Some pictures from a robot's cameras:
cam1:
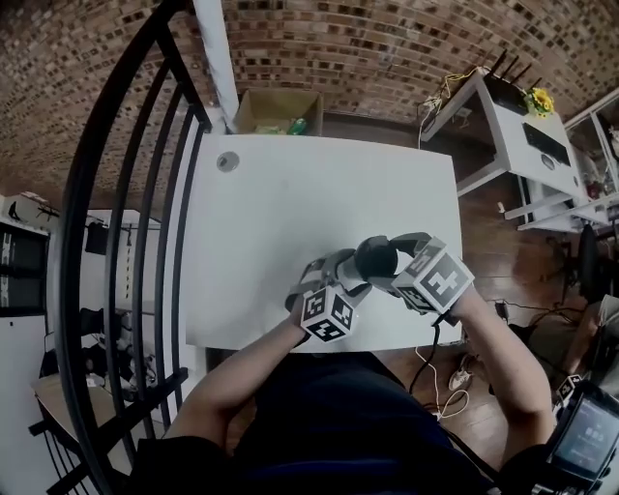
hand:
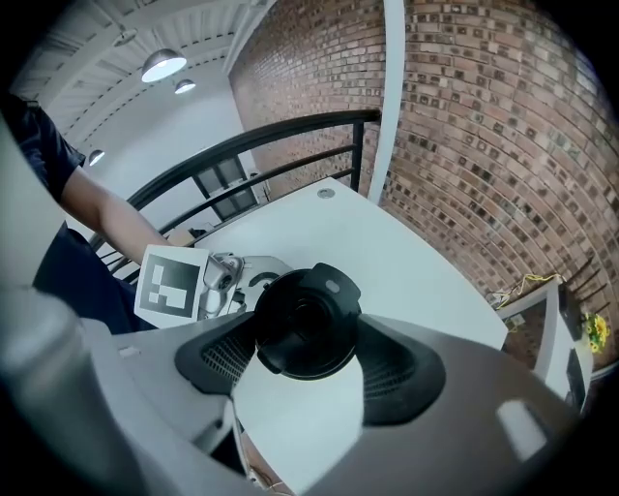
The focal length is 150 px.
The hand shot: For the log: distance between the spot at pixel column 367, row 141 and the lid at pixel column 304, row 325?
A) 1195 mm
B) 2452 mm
A) 1195 mm
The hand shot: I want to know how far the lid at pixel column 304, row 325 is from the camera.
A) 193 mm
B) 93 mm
B) 93 mm
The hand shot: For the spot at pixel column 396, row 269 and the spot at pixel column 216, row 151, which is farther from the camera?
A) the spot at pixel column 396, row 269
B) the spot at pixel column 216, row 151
B) the spot at pixel column 216, row 151
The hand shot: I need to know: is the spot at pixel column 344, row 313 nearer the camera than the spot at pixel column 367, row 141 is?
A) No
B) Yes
B) Yes
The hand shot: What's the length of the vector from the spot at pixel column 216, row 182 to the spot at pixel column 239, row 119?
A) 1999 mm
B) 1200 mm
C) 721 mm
A) 1999 mm
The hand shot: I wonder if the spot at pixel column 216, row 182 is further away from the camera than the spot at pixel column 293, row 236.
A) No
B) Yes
B) Yes
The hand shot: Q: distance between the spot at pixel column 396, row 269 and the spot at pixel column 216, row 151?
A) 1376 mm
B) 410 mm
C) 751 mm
C) 751 mm
